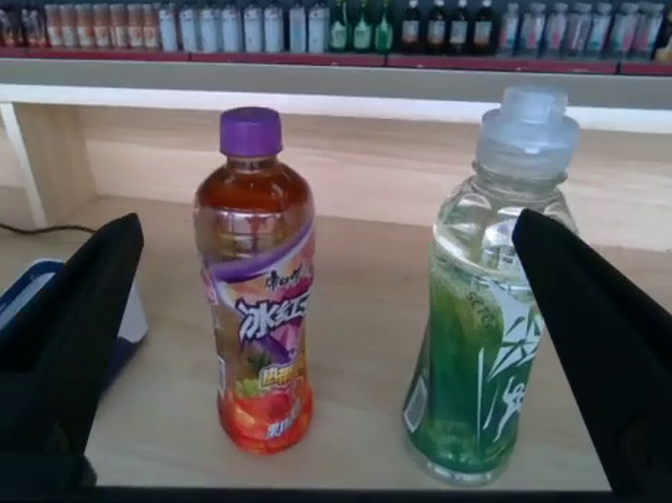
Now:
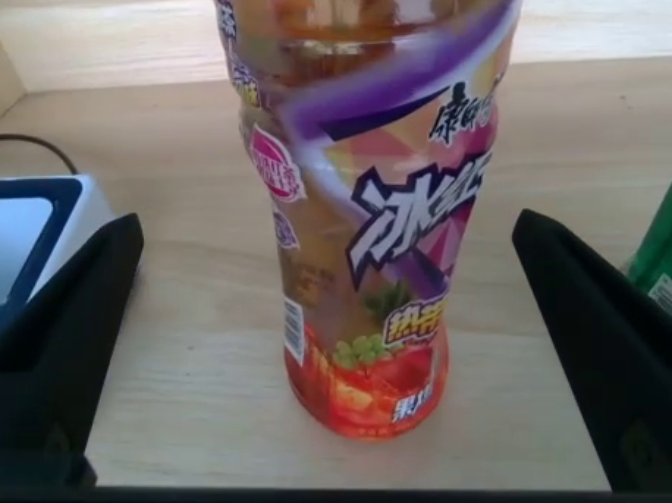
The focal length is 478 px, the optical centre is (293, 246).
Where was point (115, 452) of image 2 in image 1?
[109, 438]
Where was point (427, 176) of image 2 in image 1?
[264, 303]
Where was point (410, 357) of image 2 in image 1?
[274, 397]
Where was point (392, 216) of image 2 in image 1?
[252, 318]
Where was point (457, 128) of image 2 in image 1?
[277, 286]
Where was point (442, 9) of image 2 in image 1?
[264, 248]
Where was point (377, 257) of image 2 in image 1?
[249, 336]
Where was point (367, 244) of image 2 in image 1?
[244, 329]
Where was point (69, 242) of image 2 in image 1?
hidden
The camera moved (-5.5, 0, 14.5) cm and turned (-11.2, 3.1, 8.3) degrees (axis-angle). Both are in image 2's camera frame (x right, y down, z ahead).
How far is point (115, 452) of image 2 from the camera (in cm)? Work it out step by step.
Same point in image 1: (109, 438)
Lens distortion: small
With the camera's turn undone = (109, 438) rotated by (11.2, -3.1, -8.3) degrees = (113, 364)
Shift in y = 364 − 452 = -88 px
Pixels from centre = 364 − 246 = 118 px
Depth = (focal length × move down − pixels from centre × move ahead) / shift = (478 × 0 − 118 × 14.5) / (-88) = (0 − 1711) / (-88) = -1711 / (-88) = 19.4 cm
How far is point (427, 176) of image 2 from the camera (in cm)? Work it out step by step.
Same point in image 1: (264, 303)
Lens distortion: small
With the camera's turn undone = (264, 303) rotated by (11.2, -3.1, -8.3) degrees = (240, 215)
Shift in x = 240 − 427 = -187 px
Pixels from centre = 240 − 293 = -53 px
Depth = (focal length × move right − pixels from centre × move ahead) / shift = (478 × (-5.5) − (-53) × 14.5) / (-187) = (-2629 − (-768.5)) / (-187) = -1860.5 / (-187) = 9.9 cm
